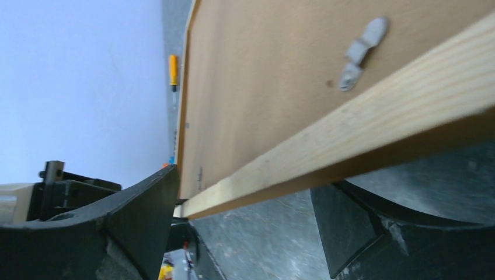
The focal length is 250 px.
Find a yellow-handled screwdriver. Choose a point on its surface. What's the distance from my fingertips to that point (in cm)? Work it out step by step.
Where the fingertips would meet: pixel (243, 169), depth ≈ 15.0 cm
Yellow-handled screwdriver: pixel (172, 58), depth ≈ 61.3 cm
Forward = object depth - fingertip depth = 61.3 - 15.0 = 46.3 cm
Right of the fingertips ≈ -17.8 cm
Down from the fingertips ≈ -21.7 cm
Straight-line distance = √(forward² + right² + down²) = √(46.3² + (-17.8)² + (-21.7)²) = 54.1 cm
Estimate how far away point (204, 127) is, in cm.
31.0
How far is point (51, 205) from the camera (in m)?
0.19
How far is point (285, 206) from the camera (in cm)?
24.9
